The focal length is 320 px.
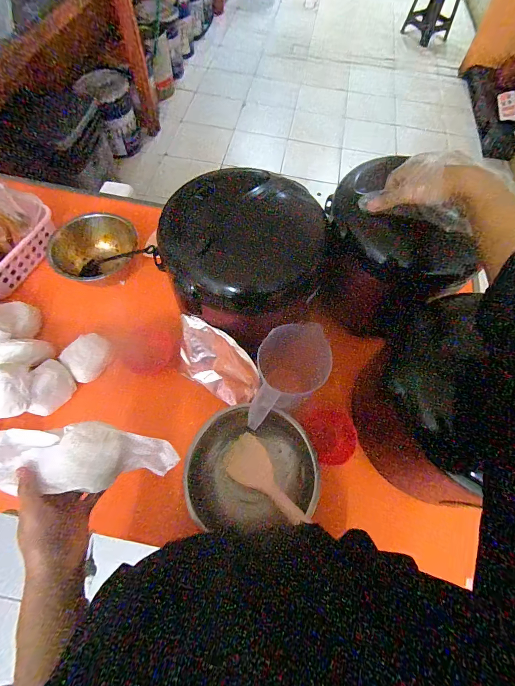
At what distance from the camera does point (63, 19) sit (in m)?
1.302

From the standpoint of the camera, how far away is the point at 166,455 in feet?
1.507

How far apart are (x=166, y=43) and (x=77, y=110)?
1.002m

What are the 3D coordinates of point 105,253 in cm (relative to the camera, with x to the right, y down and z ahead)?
(-34.8, -20.6, 72.2)

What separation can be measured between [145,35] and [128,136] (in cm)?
66.4

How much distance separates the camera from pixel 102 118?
5.650ft

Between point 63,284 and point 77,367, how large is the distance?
0.665 ft

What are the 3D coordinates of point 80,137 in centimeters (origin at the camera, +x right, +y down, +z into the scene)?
(-92.0, -106.8, 162.6)

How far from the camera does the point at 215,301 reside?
18.84 inches

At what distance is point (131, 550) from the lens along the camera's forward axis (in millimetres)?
410

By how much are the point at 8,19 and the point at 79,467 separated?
1.634 m

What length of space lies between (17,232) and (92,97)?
4.869 ft

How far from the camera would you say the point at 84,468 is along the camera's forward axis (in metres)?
0.398

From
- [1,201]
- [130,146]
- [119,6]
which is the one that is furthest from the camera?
[130,146]

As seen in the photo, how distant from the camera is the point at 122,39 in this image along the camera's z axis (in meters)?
1.584

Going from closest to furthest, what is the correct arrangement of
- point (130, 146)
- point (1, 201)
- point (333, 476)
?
1. point (333, 476)
2. point (1, 201)
3. point (130, 146)

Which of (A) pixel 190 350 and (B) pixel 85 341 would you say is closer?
(A) pixel 190 350

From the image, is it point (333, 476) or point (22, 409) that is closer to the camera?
point (333, 476)

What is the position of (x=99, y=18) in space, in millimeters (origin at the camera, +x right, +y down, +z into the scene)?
(-741, -1515, 1442)

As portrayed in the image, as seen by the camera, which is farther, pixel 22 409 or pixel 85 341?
pixel 85 341

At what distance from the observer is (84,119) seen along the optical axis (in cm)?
161.6

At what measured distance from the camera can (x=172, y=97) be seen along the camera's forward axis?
2.272m

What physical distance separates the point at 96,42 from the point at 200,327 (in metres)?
1.840
